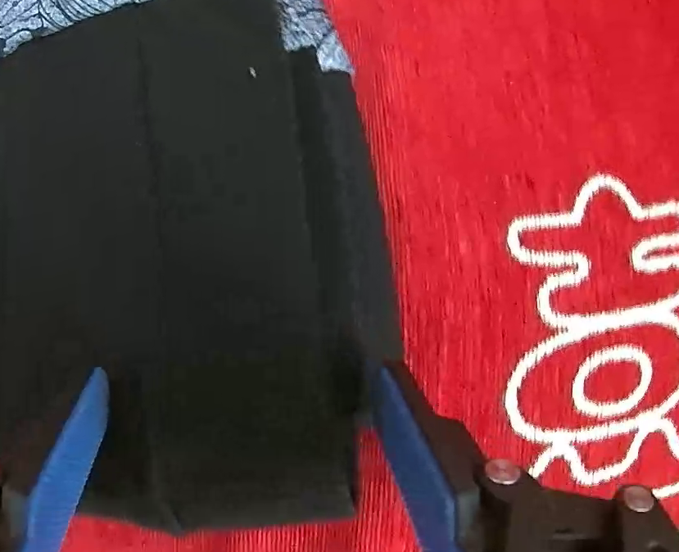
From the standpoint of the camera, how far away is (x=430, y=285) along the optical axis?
17.0 centimetres

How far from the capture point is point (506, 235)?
17.1 cm

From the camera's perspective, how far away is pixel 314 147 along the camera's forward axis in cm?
13.4

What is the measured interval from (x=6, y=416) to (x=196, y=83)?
113mm

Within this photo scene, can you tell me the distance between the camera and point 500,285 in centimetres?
16.8

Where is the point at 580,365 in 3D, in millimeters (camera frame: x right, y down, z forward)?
(85, 32, 160)

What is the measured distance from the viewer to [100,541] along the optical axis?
163 mm

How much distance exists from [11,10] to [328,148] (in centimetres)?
13.0

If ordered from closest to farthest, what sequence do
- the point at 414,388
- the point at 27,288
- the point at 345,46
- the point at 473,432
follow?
the point at 414,388 → the point at 27,288 → the point at 473,432 → the point at 345,46

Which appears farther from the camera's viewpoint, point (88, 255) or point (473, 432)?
point (473, 432)

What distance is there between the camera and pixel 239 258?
12.3 centimetres

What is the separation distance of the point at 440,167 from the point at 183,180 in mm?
95

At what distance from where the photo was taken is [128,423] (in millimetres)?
113

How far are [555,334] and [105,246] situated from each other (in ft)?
0.479

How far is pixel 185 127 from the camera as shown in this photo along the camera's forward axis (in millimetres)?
129

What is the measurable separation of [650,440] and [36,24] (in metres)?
0.267

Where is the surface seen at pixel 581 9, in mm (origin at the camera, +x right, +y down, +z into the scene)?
(116, -115, 186)

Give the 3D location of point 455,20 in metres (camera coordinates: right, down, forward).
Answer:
(0.054, -0.105, 0.190)

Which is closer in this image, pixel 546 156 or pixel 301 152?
pixel 301 152

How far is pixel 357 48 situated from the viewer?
192 mm

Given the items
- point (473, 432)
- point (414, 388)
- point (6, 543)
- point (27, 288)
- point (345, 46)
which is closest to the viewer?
point (6, 543)

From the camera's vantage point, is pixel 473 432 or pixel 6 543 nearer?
pixel 6 543

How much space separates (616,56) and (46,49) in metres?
0.228
